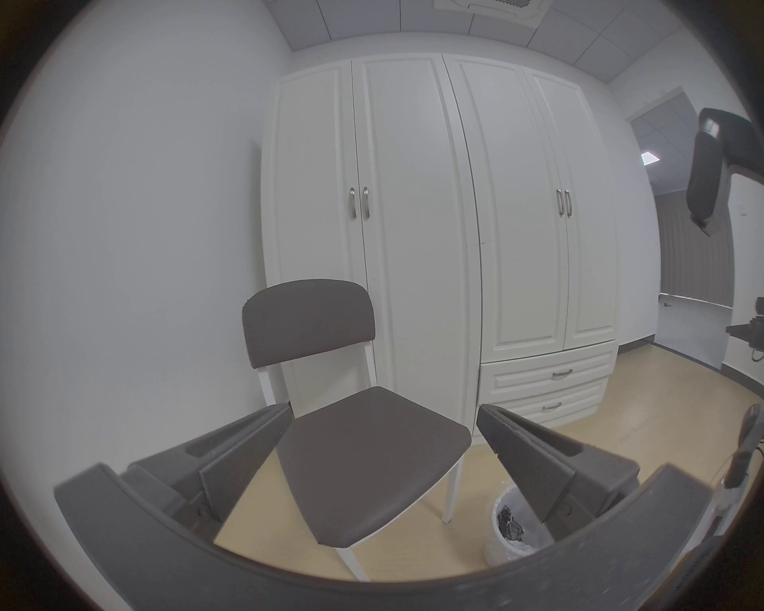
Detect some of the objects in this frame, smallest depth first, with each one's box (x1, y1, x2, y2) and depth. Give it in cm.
1. brown chair: [243, 279, 471, 581], 34.8 cm
2. white wardrobe: [261, 54, 618, 428], 63.0 cm

